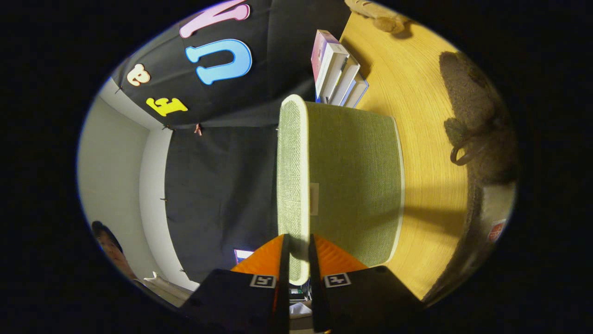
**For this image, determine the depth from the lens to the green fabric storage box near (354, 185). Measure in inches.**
6.7

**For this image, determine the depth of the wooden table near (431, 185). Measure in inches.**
5.2

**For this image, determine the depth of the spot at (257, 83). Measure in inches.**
26.3

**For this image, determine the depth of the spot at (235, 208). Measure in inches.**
39.4

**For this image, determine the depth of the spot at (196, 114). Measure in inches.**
35.8

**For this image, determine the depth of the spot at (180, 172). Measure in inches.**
41.2

